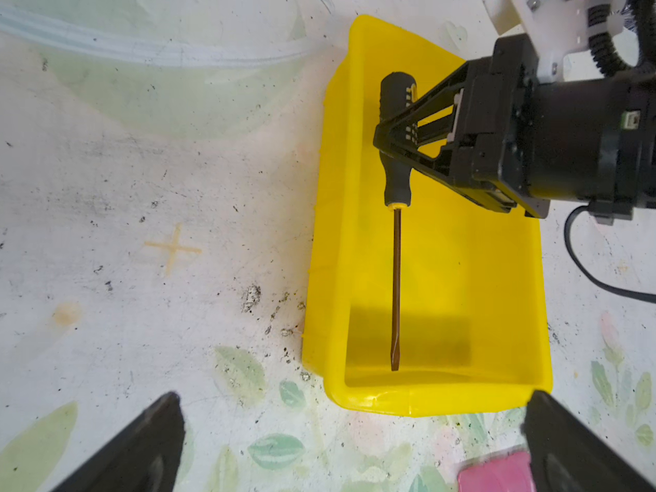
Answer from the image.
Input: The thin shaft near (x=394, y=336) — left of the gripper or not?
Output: No
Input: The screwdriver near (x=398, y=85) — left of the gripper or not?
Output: No
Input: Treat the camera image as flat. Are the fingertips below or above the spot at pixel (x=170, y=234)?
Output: The fingertips appear below the spot at pixel (x=170, y=234) in the camera image.
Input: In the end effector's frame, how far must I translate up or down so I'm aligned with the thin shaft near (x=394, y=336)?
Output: For the arm to point straight at the thin shaft near (x=394, y=336), its up/down shift in the gripper frame is 9.1 cm down.
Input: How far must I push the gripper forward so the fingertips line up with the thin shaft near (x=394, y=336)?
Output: 12.1 cm from the fingertips.
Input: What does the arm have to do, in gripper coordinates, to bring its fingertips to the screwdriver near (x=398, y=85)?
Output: Move the gripper 2.6 cm to the right, 5.5 cm up and 19.9 cm forward.
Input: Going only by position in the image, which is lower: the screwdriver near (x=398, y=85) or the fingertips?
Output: The fingertips are lower in the image.
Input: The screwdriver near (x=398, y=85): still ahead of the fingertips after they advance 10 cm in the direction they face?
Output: Yes
